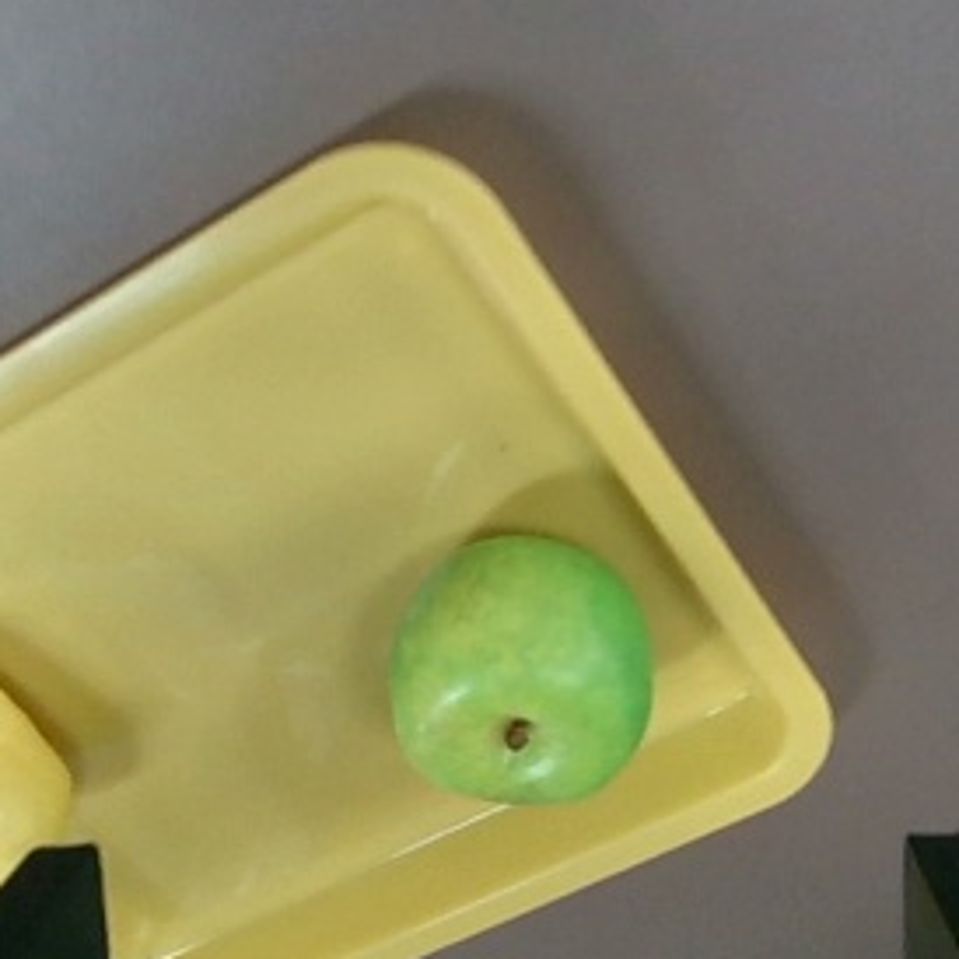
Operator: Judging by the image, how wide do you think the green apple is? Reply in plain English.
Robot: For the green apple, the width is 7.8 cm.
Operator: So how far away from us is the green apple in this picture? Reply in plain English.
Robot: In this image, the depth of the green apple is roughly 38.5 cm.
